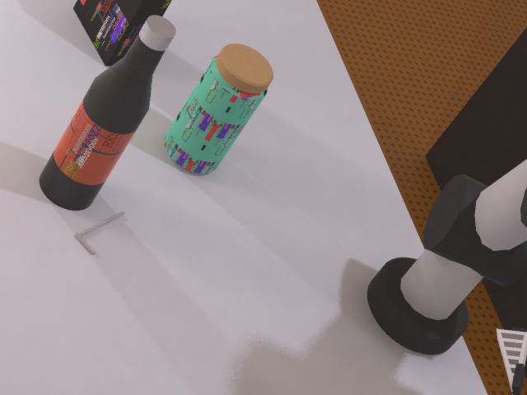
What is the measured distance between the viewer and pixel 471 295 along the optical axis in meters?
3.286

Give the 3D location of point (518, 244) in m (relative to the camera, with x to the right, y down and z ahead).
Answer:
(0.259, 0.048, 1.564)

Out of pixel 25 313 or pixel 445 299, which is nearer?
pixel 25 313

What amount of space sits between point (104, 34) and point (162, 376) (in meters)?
0.452

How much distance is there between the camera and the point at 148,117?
1.707 metres

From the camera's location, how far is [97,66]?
1725 millimetres

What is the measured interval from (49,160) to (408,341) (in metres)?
0.427

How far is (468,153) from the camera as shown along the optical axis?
341.4 centimetres

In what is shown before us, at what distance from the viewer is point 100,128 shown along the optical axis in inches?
58.07

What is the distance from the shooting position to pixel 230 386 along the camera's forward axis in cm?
149.1

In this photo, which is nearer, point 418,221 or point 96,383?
point 96,383

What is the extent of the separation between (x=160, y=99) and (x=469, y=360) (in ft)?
1.485

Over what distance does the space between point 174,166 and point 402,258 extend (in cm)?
27.0

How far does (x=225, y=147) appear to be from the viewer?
5.434 feet

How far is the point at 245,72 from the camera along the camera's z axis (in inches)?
62.93

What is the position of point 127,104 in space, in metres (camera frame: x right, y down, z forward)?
(-0.129, -0.088, 1.459)

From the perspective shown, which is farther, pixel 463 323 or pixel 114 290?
pixel 463 323
